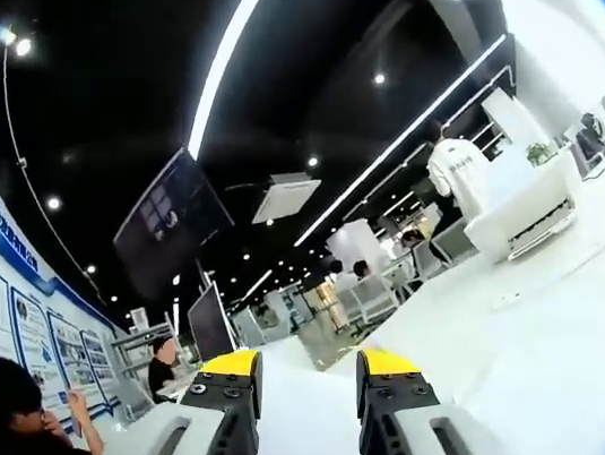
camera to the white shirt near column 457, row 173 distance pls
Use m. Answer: The camera is 1.451 m from the white shirt near column 457, row 173.
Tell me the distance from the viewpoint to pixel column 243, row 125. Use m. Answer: 2.480 m.
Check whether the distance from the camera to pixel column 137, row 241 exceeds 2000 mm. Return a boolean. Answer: False
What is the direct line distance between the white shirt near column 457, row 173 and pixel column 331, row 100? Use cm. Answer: About 190.0 cm, straight-line.
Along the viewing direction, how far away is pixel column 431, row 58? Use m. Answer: It's about 2.425 m away.
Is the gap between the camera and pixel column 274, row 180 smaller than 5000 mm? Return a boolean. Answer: True
